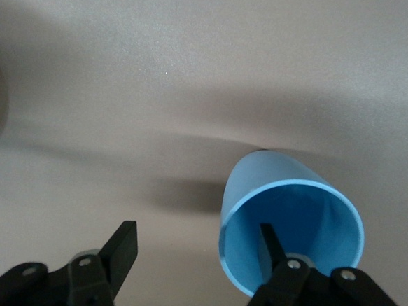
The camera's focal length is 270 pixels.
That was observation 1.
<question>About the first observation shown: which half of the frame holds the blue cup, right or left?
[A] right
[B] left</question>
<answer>A</answer>
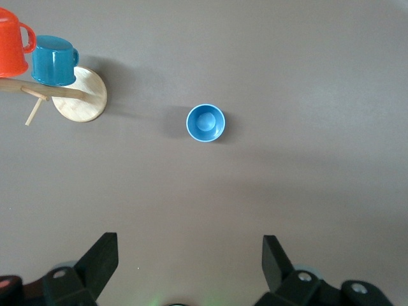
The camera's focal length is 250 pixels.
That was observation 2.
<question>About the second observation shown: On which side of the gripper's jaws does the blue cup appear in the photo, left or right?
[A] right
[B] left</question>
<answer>B</answer>
